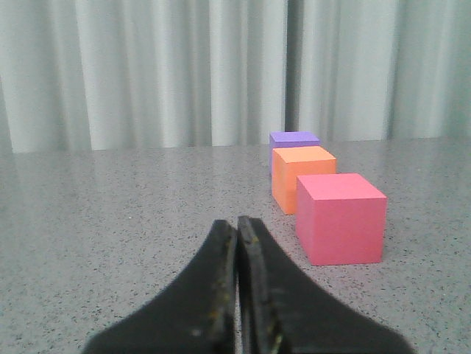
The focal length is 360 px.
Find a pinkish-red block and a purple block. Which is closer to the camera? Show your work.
Pinkish-red block: at (341, 214), depth: about 29.4 cm
Purple block: at (280, 139), depth: about 49.5 cm
Comparison: 29.4 < 49.5
Closer: pinkish-red block
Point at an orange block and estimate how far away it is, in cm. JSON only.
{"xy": [293, 162], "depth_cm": 38.9}
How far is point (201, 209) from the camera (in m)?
0.42
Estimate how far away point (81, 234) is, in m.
0.37
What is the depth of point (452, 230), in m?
0.36
